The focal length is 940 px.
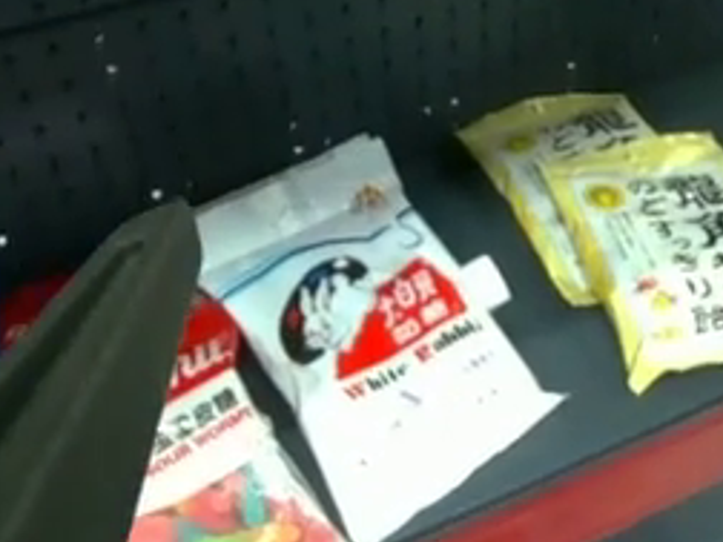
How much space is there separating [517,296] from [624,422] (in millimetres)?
109

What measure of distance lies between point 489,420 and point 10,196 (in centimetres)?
32.6

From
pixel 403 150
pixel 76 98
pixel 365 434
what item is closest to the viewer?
pixel 365 434

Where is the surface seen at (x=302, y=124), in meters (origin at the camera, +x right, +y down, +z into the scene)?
(-0.037, -0.098, 0.649)

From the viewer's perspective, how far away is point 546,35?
0.671m

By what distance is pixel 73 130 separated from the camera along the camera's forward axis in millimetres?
596

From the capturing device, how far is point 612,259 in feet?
1.843

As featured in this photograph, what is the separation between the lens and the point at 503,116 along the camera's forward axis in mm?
690

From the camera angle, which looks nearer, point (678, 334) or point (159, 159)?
point (678, 334)

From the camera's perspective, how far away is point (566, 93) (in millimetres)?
707

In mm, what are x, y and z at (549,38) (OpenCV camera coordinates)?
(138, -169, 674)

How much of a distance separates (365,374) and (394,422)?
0.102 ft

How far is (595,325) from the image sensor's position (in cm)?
55.9

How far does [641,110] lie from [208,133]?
32.2 cm

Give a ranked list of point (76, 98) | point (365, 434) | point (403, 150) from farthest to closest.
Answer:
point (403, 150), point (76, 98), point (365, 434)

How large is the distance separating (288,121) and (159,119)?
0.276 ft

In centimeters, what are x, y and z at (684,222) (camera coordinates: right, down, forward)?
(20.8, -3.1, 58.0)

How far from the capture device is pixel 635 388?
52.2 centimetres

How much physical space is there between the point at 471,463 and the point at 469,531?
0.118ft

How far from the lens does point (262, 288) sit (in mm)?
544

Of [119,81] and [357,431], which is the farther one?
[119,81]

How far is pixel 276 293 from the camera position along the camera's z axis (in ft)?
1.777
